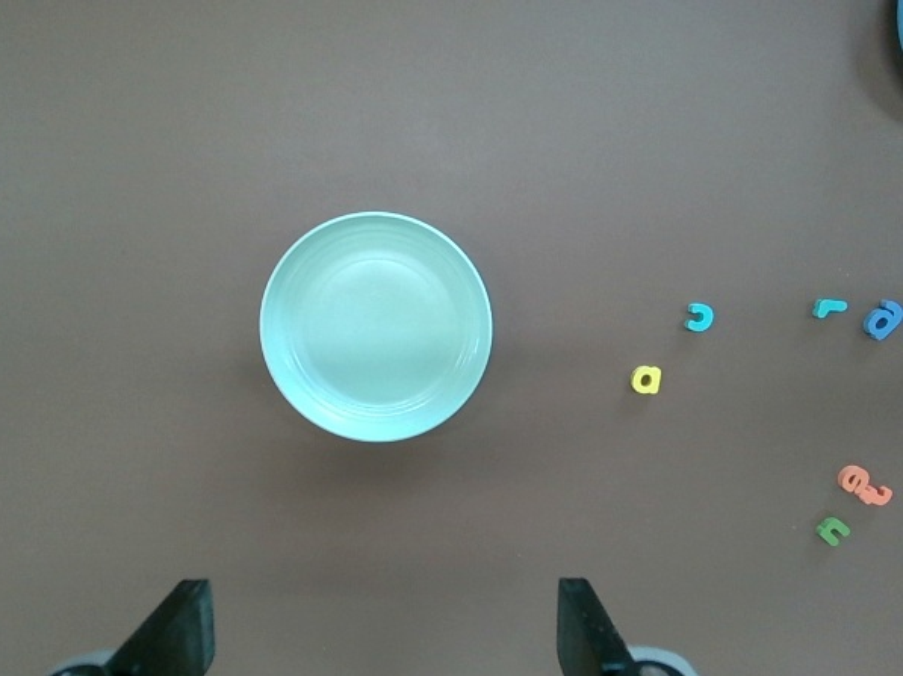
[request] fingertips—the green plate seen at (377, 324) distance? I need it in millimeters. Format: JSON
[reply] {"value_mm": 367}
